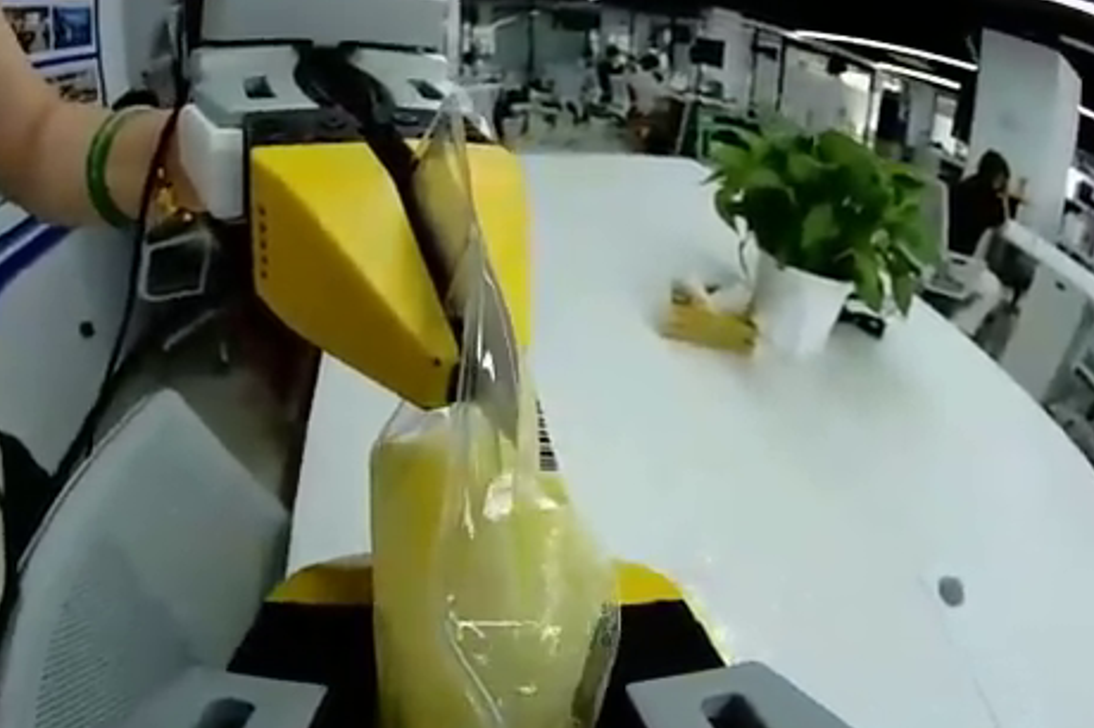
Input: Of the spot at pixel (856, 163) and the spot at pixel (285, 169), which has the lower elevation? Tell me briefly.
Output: The one that's lower is the spot at pixel (856, 163).
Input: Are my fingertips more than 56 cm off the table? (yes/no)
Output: No.
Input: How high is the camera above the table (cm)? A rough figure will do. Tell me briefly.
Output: The lens's height over the table is 36 cm.
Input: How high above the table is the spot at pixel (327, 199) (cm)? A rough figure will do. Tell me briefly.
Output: Relative to the table, the height of the spot at pixel (327, 199) is 34 cm.
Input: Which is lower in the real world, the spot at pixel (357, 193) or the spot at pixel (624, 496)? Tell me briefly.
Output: The one that's lower is the spot at pixel (624, 496).
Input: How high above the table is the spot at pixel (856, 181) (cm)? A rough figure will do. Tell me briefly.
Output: Relative to the table, the height of the spot at pixel (856, 181) is 27 cm.
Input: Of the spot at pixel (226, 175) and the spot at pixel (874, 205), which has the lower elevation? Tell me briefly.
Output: The one that's lower is the spot at pixel (874, 205).
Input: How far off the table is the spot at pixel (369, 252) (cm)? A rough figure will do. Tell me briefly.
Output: The spot at pixel (369, 252) is 33 cm above the table.
